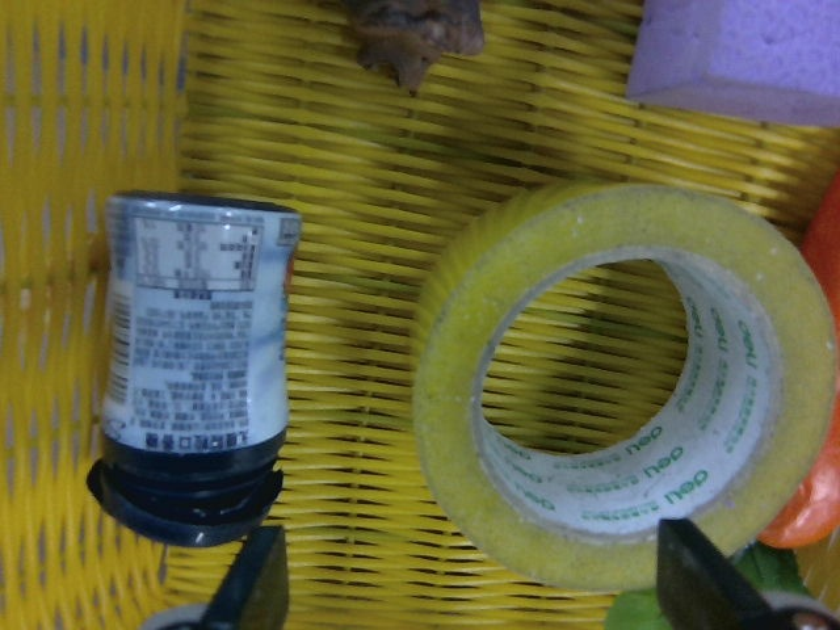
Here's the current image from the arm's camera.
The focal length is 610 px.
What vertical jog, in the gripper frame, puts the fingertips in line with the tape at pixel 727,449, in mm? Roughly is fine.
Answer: 18 mm up
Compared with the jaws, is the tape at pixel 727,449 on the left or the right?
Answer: right
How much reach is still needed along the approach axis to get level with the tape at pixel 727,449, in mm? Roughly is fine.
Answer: approximately 14 mm
